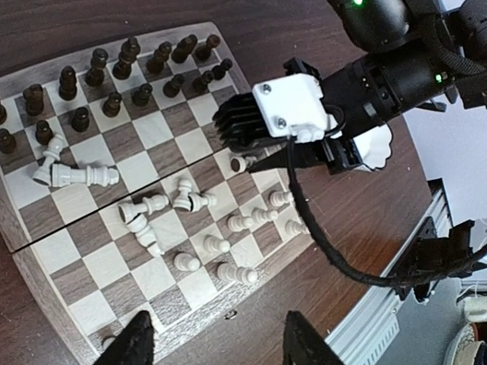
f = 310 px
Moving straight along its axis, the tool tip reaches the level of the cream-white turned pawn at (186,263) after 0.128 meters.
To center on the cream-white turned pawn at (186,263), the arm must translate left.
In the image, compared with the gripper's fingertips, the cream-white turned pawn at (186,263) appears higher.
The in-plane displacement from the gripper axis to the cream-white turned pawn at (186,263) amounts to 0.027 meters to the left and 0.088 meters down.
